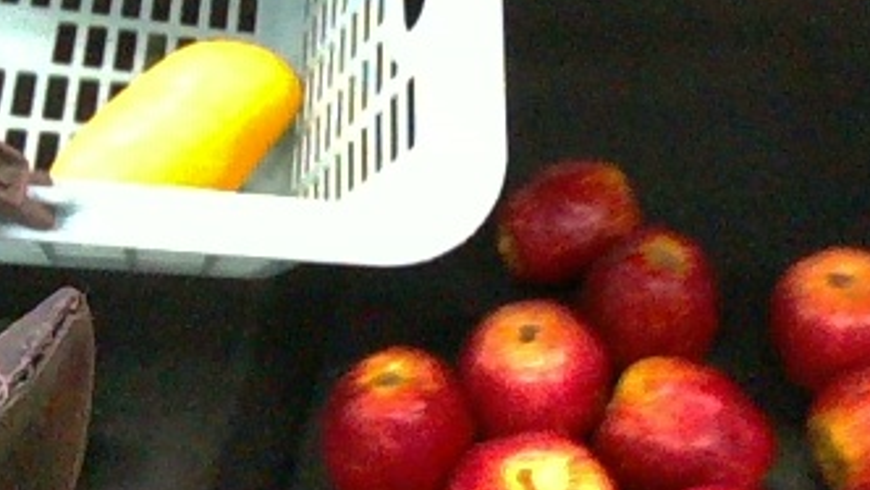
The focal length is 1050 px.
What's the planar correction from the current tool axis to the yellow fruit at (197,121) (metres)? 0.104 left; 0.148 down
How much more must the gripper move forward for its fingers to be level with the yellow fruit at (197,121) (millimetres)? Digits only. 284
